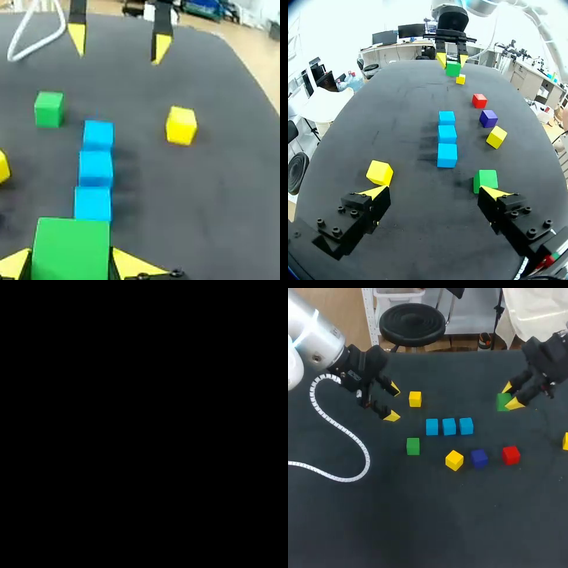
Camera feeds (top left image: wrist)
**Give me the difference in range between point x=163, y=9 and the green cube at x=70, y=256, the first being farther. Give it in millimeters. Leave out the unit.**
217

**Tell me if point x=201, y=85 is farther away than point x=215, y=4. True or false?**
False.

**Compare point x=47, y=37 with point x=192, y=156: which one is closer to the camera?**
point x=192, y=156

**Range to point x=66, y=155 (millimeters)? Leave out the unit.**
277

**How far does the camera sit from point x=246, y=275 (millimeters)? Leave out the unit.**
216

